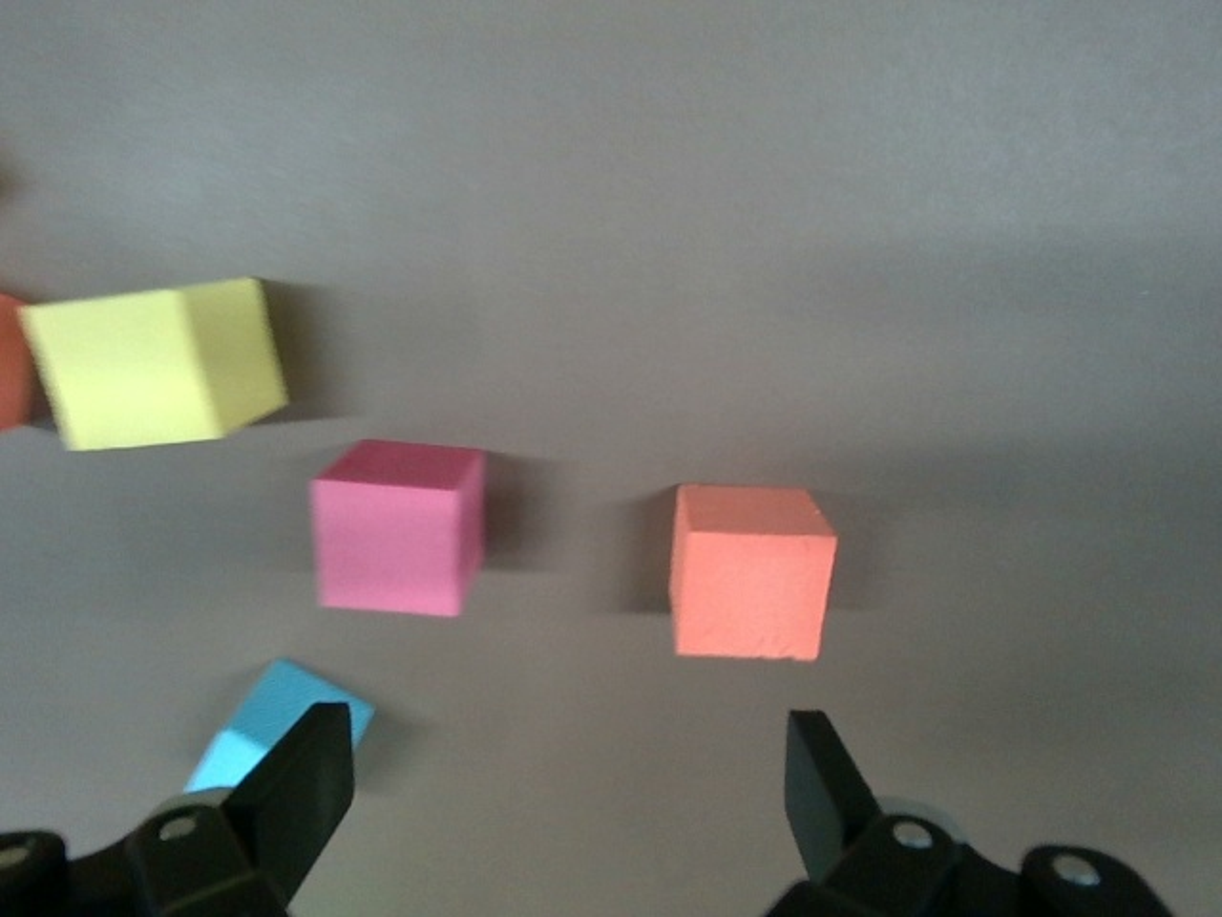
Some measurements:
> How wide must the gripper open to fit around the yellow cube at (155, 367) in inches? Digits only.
2.3
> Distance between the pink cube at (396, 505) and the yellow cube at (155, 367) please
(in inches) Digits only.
4.2
